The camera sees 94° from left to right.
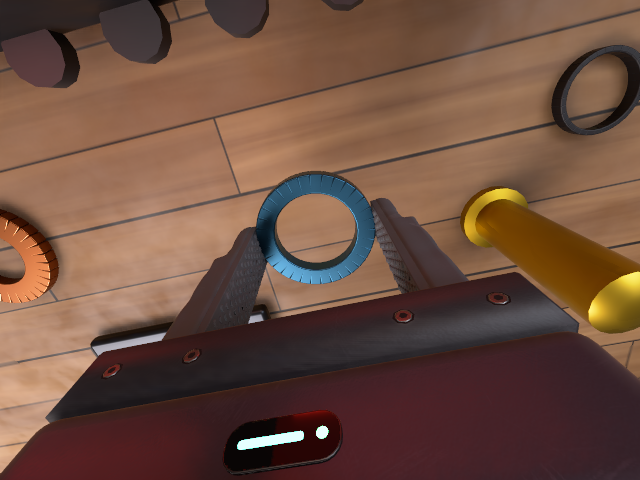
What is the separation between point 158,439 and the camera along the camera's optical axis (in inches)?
2.06

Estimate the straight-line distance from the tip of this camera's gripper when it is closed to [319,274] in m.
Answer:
0.027

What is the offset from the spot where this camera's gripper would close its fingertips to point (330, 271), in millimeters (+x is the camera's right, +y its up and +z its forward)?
(8, -25, 0)

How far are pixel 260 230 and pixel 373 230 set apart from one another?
66 mm

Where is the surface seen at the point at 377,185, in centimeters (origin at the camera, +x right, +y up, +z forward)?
(4.6, 4.4, 24.2)

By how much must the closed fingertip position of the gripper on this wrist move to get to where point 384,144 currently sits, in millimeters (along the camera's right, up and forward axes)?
(51, 67, 44)

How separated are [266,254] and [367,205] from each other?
6.6 cm

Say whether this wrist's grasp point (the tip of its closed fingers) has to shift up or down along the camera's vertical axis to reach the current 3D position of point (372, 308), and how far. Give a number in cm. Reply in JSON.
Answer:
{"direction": "down", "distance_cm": 2.2}

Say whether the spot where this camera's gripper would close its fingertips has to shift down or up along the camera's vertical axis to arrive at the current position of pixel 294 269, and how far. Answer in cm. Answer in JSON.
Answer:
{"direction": "down", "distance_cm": 2.4}

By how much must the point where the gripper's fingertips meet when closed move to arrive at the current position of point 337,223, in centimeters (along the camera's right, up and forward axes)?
(1.7, 0.8, 7.0)

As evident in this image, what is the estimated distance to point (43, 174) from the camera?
0.775ft

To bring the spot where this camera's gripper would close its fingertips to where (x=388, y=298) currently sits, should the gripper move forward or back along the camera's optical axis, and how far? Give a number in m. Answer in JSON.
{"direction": "back", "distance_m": 0.112}

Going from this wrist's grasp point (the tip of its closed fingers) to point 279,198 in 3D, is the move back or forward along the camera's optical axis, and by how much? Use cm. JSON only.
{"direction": "back", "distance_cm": 1.9}

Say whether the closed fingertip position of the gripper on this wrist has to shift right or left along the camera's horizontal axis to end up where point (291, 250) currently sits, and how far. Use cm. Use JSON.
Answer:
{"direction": "left", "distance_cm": 2.3}

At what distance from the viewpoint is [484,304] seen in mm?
65

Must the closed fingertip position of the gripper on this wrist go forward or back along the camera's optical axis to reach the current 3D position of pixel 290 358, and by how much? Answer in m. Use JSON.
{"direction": "back", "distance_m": 0.122}

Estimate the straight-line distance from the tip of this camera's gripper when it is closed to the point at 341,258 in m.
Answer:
0.023

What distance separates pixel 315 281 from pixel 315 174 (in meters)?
0.067

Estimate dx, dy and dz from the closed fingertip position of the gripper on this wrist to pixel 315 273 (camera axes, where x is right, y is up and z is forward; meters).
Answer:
(-0.001, -0.026, 0.001)

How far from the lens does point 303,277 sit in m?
0.188
